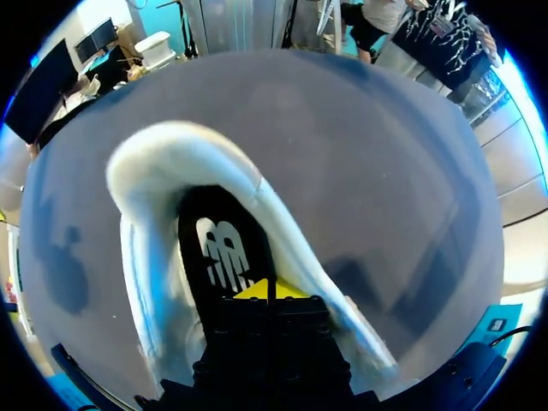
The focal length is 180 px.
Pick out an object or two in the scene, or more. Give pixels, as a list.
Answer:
- padded white collar (185, 163)
- black insole (221, 248)

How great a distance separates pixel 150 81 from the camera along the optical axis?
0.203 meters

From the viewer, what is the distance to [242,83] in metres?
0.202

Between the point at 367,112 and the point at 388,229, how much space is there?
0.165m

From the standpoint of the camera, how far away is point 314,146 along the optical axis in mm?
181

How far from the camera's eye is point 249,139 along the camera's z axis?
178 millimetres

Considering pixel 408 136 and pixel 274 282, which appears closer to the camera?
pixel 274 282

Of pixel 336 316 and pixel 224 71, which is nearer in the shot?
pixel 336 316

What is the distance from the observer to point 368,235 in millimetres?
161

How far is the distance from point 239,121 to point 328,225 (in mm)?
146

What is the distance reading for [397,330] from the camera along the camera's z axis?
0.135 meters

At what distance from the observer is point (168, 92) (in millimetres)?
195

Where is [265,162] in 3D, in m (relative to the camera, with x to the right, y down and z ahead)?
(-0.007, -0.046, 0.172)

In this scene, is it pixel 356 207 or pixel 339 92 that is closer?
pixel 356 207

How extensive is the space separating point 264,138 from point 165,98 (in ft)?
0.553

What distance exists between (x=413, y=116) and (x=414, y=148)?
0.095m

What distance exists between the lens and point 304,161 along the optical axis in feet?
0.575

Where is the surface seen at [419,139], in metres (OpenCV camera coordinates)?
(0.238, -0.113, 0.206)
